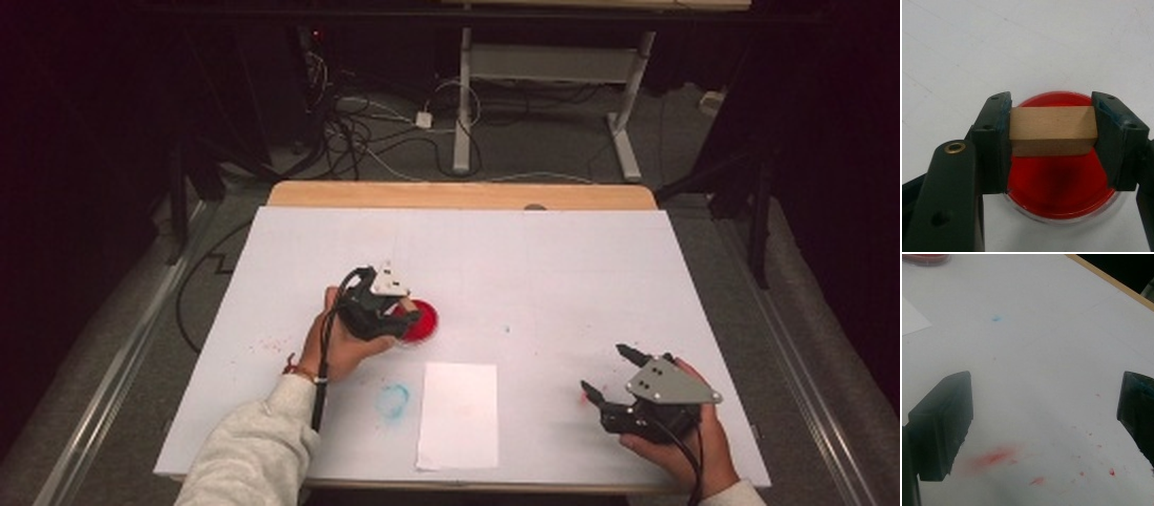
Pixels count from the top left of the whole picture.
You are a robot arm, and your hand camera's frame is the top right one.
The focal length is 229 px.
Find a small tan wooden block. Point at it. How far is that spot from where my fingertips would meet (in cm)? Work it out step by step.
Where the fingertips would meet: at (1049, 116), depth ≈ 10.8 cm
Small tan wooden block: at (1051, 130), depth ≈ 8.5 cm
Forward = object depth - fingertip depth = 8.5 - 10.8 = -2.3 cm
Right of the fingertips ≈ 0.0 cm
Down from the fingertips ≈ 0.6 cm
Distance = sqrt(forward^2 + right^2 + down^2) = sqrt((-2.3)^2 + 0.0^2 + 0.6^2) = 2.4 cm
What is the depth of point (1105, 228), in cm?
12.4
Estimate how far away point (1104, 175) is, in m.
0.122
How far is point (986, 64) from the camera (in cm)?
18.2
